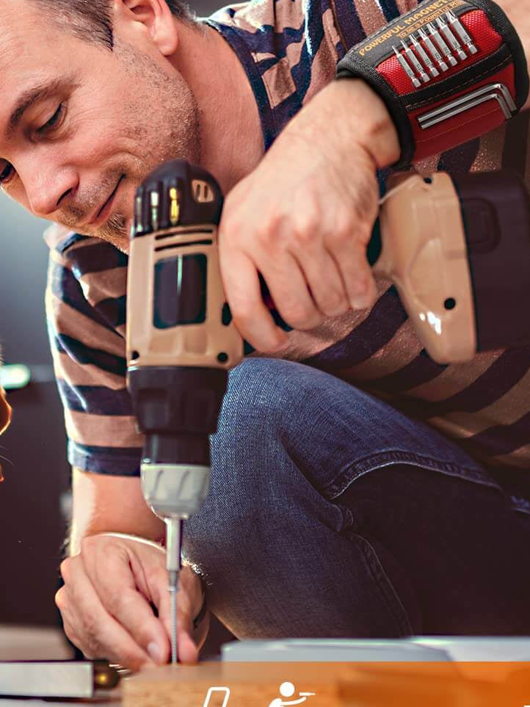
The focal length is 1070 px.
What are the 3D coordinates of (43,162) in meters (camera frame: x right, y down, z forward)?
(-0.20, -0.18, 0.98)

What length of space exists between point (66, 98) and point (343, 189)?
1.22 ft

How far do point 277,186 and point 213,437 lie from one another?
1.64ft

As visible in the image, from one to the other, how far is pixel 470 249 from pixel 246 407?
18.5 inches

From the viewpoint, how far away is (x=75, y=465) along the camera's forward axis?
122cm

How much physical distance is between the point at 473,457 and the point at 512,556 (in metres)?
0.11

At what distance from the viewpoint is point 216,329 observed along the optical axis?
74cm

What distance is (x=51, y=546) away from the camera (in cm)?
122

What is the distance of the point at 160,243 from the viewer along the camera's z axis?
2.40 feet

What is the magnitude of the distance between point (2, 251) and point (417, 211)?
2.23ft

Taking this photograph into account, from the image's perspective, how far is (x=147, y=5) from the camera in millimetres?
1078

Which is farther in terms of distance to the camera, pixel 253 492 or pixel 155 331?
pixel 253 492

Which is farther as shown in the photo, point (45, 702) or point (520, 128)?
point (520, 128)

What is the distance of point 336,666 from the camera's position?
823mm

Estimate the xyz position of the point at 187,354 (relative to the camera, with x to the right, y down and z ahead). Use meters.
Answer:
(-0.05, 0.00, 0.73)

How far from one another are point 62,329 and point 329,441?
34cm

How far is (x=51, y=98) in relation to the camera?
97 centimetres

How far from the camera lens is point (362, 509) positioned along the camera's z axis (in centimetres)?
116

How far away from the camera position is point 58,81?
974mm

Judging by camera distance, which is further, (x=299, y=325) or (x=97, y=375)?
(x=97, y=375)

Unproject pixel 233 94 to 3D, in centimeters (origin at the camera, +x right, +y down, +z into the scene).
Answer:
(-3, -28, 113)
